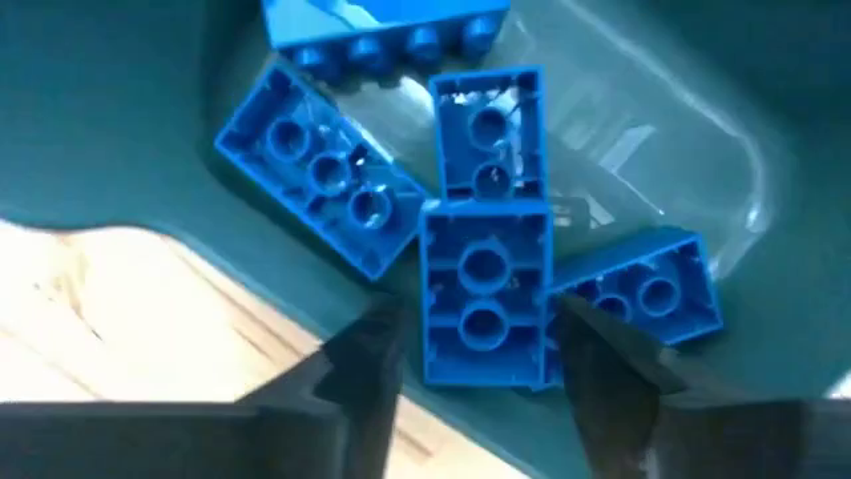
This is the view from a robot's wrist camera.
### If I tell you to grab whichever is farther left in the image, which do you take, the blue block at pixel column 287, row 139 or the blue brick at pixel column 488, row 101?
the blue block

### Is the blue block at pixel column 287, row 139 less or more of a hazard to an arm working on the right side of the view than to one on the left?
less

